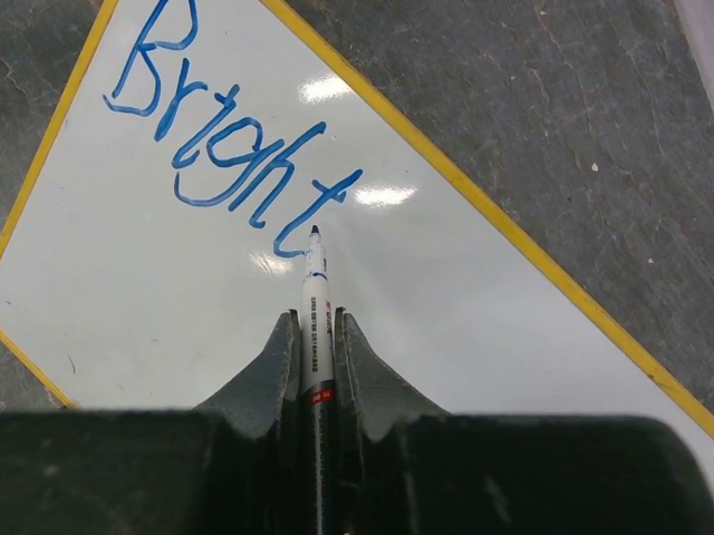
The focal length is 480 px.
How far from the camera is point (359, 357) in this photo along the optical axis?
101mm

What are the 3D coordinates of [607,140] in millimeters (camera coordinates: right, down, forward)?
(232, -118, 461)

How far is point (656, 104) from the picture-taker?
481mm

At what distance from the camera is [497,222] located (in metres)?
0.192

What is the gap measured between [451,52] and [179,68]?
30.3 centimetres

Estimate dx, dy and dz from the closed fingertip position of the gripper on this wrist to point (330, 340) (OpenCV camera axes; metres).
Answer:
(0.005, 0.000, -0.035)

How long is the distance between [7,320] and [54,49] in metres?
0.216

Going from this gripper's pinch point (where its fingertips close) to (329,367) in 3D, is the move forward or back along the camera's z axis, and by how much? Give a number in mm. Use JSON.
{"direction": "back", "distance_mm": 49}

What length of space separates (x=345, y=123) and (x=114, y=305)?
168 millimetres

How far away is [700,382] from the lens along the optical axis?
0.440m

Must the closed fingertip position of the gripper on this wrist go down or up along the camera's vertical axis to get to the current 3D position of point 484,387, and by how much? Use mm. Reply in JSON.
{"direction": "down", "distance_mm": 36}

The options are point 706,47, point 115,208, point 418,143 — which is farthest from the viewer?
point 706,47

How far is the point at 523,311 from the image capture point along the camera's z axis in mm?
201

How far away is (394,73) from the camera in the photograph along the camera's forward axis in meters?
0.424

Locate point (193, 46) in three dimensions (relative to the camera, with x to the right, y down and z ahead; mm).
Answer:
(-70, -95, 202)

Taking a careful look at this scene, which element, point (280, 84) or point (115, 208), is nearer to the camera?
point (280, 84)

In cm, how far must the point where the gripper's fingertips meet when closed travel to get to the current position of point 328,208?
7.4

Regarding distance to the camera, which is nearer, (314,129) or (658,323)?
(314,129)

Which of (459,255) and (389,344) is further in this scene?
(389,344)

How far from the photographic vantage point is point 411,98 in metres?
0.423

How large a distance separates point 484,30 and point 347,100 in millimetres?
324

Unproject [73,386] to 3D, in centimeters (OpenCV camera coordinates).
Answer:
(-18.1, 7.6, 29.5)

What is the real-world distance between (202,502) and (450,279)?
0.182 metres

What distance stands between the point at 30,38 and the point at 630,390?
18.06 inches

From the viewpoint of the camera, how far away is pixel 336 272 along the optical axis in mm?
219

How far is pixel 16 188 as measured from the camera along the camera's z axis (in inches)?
13.33

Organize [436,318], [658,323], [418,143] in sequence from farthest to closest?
[658,323] → [436,318] → [418,143]
